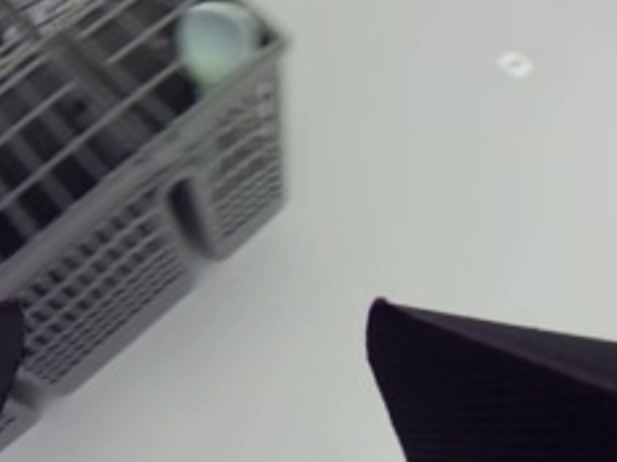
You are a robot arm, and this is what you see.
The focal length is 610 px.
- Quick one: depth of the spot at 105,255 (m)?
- Depth: 0.204 m.
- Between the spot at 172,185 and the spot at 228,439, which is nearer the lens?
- I'd say the spot at 172,185.
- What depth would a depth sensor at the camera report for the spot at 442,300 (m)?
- Its depth is about 0.289 m.
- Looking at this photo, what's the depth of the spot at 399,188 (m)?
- It's roughly 0.315 m from the lens.
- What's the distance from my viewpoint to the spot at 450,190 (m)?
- I'd estimate 0.313 m.
